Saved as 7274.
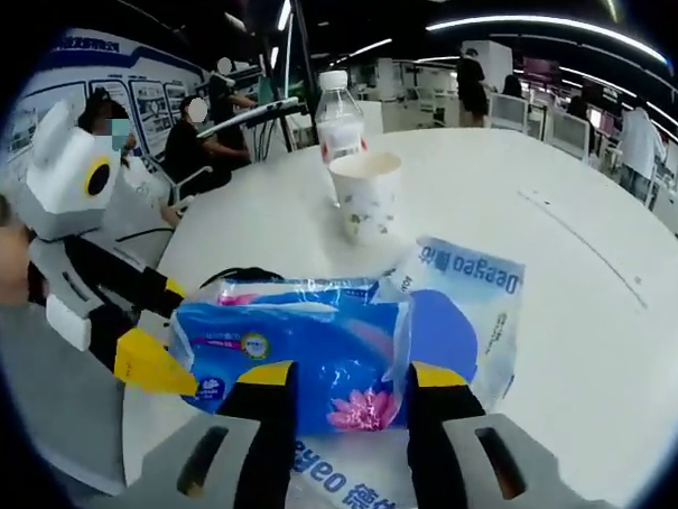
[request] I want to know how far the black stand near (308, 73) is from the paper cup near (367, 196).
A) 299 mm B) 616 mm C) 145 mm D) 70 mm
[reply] B
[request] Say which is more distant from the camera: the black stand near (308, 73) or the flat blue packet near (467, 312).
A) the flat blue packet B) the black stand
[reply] B
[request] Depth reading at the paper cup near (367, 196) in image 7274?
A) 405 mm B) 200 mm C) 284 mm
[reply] B
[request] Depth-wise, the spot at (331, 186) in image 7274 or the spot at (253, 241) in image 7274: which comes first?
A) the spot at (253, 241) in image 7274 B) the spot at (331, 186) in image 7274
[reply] A
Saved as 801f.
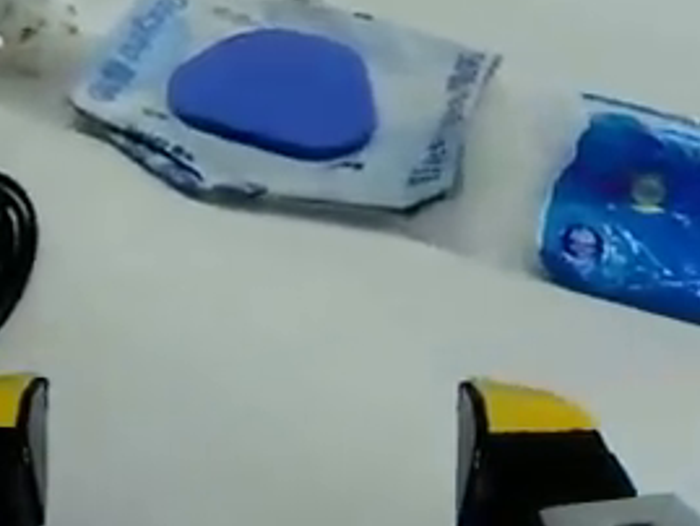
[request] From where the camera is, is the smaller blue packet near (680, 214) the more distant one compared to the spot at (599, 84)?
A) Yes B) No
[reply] B
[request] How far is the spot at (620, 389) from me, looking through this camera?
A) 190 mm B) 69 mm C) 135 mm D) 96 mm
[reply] A
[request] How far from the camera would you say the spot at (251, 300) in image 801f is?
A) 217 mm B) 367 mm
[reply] A
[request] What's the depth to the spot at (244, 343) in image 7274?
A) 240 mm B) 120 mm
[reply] B
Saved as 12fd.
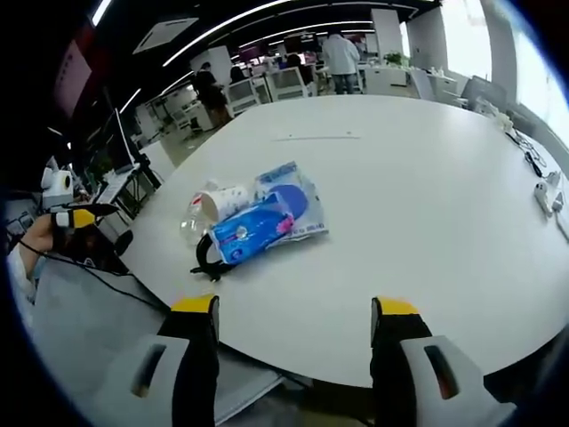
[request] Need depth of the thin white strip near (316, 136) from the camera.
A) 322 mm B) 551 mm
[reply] B
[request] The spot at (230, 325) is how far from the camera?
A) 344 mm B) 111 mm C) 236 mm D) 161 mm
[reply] C
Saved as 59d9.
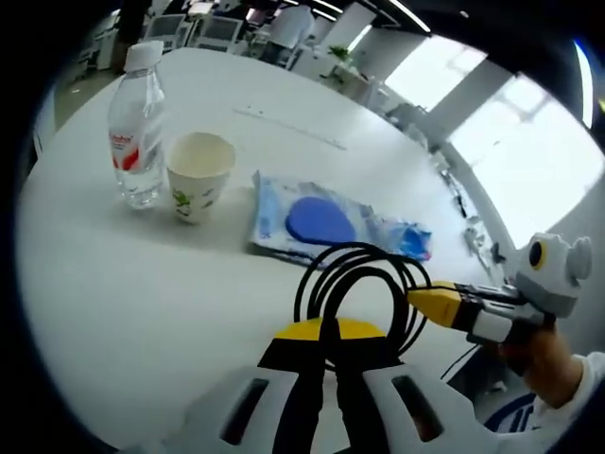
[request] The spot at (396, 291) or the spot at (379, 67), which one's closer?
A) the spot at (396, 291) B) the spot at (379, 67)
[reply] A
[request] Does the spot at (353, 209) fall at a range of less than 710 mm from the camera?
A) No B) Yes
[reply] B
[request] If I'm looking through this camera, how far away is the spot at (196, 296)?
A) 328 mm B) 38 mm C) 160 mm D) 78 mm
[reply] C
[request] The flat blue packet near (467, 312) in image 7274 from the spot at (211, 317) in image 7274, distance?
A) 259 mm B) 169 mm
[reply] B
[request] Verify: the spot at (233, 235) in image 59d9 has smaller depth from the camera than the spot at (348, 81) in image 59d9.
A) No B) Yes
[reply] B
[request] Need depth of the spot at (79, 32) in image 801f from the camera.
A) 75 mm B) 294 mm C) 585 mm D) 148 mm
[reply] B
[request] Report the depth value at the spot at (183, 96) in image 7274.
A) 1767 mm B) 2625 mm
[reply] B
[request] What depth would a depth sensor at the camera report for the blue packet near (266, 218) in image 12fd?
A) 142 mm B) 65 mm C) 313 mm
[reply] C
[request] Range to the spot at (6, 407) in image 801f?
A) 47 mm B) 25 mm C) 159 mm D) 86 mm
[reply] D
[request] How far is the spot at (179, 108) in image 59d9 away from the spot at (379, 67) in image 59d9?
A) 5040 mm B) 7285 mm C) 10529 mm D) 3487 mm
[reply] A
